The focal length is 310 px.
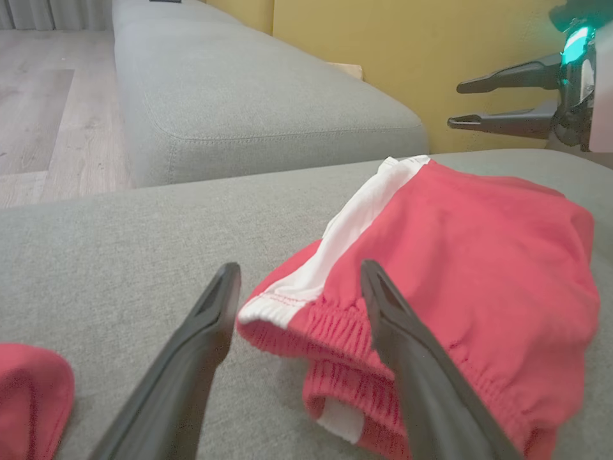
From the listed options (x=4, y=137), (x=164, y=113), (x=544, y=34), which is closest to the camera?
(x=164, y=113)

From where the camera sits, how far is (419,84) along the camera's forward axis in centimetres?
72.3

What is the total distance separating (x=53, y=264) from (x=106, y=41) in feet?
9.708

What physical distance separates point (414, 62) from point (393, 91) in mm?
83

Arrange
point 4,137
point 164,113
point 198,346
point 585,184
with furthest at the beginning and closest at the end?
point 4,137 → point 164,113 → point 585,184 → point 198,346

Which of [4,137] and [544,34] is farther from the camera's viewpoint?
[4,137]

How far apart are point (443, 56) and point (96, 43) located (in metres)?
2.622

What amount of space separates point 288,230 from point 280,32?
135.1 cm

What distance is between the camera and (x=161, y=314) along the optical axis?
0.515ft

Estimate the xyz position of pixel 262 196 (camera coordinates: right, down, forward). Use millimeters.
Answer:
(-38, -29, 272)

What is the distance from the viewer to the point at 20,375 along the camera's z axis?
0.099 meters

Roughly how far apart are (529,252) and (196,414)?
0.709ft

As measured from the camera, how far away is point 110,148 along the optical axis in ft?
3.439

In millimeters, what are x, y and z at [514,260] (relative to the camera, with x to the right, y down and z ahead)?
(124, 18, 185)

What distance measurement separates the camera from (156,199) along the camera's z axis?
10.01 inches

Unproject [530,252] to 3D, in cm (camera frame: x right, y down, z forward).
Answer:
(14.6, 1.4, 20.3)

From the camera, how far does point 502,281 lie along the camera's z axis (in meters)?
0.164

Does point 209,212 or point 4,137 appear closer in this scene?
point 209,212

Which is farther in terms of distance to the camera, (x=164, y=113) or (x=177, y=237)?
(x=164, y=113)

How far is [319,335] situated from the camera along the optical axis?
0.102 metres

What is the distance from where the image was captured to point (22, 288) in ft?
0.523

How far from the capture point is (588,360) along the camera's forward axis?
169 mm

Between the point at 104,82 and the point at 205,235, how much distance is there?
1.854 meters
